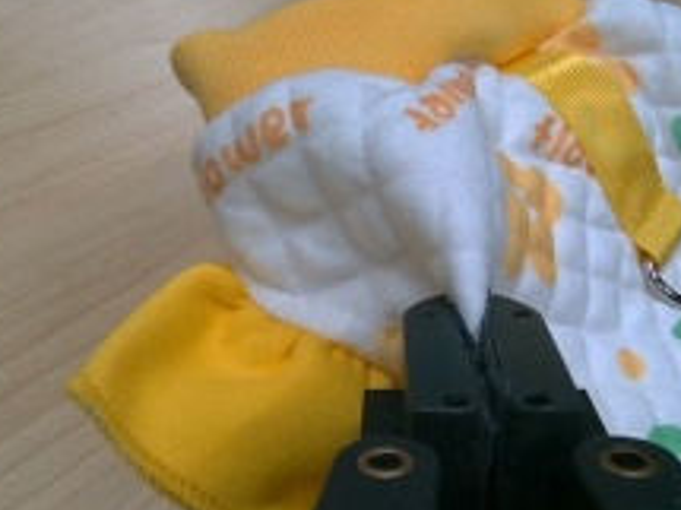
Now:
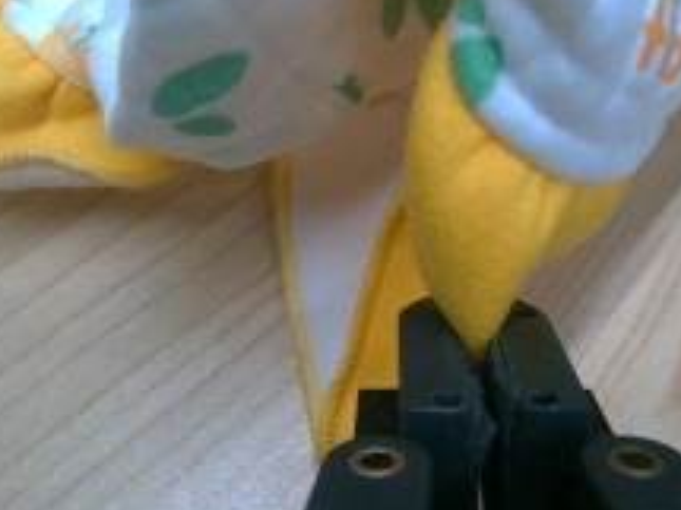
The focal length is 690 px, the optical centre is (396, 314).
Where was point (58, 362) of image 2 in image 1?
out of view
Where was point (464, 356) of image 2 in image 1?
on the gripper
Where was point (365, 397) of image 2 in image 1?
on the gripper
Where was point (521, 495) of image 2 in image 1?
on the gripper
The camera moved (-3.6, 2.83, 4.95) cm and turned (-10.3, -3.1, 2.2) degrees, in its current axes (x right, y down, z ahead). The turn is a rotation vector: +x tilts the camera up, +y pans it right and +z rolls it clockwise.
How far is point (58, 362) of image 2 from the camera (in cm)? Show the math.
In image 1: out of view, so can't triangulate
Estimated depth ≈ 12.6 cm
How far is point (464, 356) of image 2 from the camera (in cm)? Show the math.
In image 1: it moves with the camera, so can't triangulate
Estimated depth ≈ 9.0 cm
